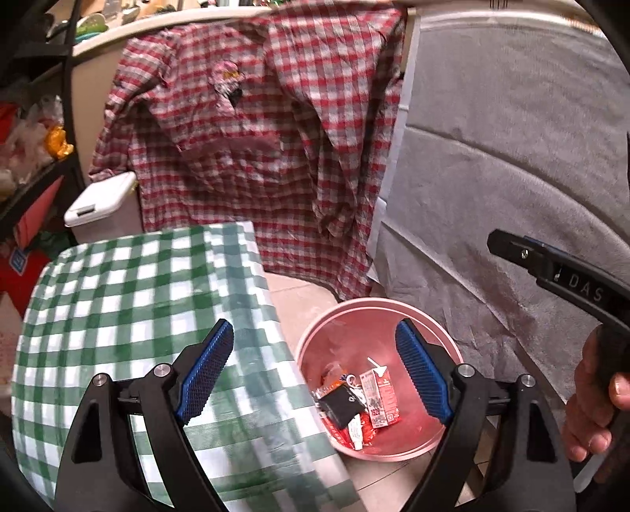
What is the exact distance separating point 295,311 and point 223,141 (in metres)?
0.511

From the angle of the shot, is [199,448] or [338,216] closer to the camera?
[199,448]

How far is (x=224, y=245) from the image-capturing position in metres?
0.383

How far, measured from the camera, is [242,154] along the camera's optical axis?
56.0 centimetres

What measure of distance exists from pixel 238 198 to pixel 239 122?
0.226m

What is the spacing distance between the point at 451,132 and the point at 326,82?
253 millimetres

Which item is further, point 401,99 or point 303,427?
point 401,99

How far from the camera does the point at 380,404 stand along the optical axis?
1.219ft

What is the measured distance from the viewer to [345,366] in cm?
45.5

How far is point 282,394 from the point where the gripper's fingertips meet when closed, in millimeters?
134

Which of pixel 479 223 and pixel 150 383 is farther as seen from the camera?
pixel 479 223

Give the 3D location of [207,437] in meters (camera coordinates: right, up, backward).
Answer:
(-0.102, -0.172, -0.166)

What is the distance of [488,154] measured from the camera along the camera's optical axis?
23.5cm

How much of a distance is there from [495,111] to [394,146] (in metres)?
0.212

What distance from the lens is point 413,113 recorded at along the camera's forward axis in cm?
33.7

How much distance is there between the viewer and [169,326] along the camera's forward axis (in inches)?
10.00

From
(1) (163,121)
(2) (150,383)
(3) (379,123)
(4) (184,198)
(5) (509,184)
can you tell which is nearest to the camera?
(2) (150,383)

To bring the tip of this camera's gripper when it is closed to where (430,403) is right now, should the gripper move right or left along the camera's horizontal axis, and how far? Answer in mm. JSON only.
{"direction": "right", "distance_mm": 43}

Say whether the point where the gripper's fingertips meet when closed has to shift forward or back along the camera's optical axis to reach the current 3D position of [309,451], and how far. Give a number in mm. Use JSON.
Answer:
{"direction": "forward", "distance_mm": 39}

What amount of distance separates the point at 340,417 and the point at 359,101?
566 millimetres

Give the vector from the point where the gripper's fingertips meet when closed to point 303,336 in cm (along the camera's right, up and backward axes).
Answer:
(-1.5, -7.2, -18.0)

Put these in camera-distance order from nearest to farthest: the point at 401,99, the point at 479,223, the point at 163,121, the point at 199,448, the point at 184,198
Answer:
the point at 199,448, the point at 479,223, the point at 401,99, the point at 163,121, the point at 184,198

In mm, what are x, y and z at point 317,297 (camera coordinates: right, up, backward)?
(6, -125, -740)

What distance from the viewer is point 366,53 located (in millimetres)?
319

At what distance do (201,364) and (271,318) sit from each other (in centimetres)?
21.6

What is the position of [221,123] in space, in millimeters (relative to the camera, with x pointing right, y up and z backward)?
(-242, 342, -522)

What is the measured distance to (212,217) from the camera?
0.723 meters
